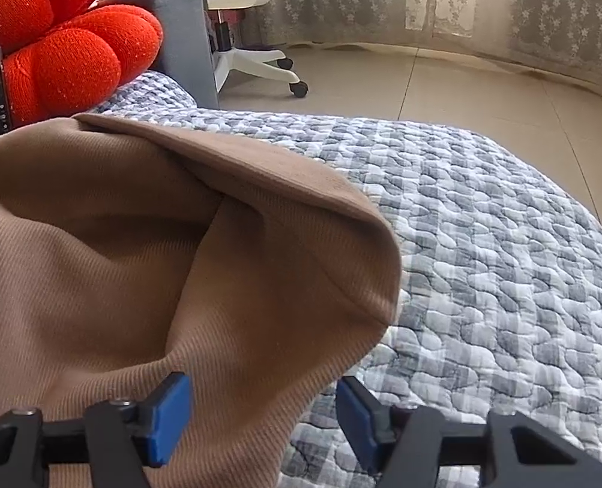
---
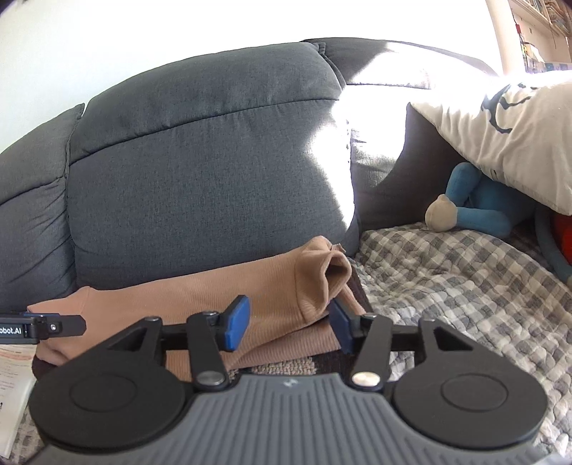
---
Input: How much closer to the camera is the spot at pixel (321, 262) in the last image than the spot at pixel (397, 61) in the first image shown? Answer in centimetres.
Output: 164.7
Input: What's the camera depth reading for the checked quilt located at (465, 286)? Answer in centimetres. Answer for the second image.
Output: 28.7
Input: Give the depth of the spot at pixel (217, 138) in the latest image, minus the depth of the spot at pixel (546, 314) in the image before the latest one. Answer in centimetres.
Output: 11.8
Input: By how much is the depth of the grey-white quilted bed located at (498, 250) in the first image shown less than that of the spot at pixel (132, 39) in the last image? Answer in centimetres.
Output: 14.3
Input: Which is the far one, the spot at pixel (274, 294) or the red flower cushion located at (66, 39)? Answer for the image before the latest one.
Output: red flower cushion located at (66, 39)
